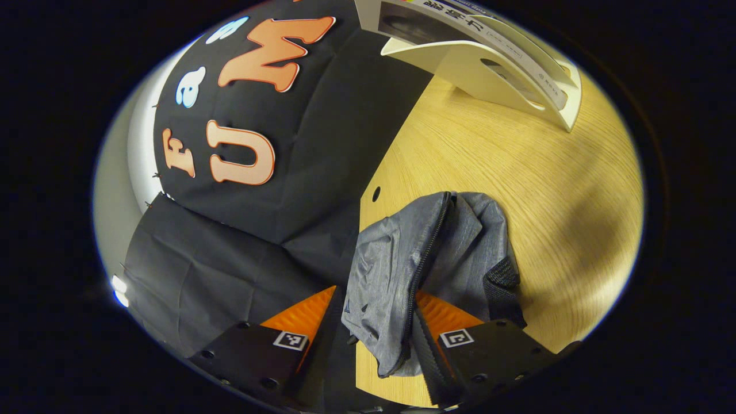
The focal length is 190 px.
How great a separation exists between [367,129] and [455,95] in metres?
0.335

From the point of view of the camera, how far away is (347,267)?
3.157 feet

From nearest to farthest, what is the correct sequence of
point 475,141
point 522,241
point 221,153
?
point 522,241 < point 475,141 < point 221,153

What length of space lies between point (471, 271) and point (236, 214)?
107.2 cm

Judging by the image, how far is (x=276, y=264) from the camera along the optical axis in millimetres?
888

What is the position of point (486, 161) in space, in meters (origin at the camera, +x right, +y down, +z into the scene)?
(0.176, -0.083, 0.220)

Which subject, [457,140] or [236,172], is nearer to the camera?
[457,140]

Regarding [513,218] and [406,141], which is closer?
[513,218]

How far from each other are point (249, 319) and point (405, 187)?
38.89 inches

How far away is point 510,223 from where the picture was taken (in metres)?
0.163

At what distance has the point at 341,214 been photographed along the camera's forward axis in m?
0.851

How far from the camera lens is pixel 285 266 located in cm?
90.2

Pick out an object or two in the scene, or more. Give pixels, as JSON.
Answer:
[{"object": "worktop", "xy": [535, 172]}, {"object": "grey schoolbag", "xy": [425, 269]}, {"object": "white bookshelf", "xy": [494, 75]}]

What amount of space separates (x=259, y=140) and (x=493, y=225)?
0.716 m

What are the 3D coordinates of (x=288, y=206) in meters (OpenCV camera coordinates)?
(-0.365, -0.027, 0.804)

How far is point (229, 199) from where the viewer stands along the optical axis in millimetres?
760

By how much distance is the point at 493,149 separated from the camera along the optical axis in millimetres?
210

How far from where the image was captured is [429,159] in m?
0.373
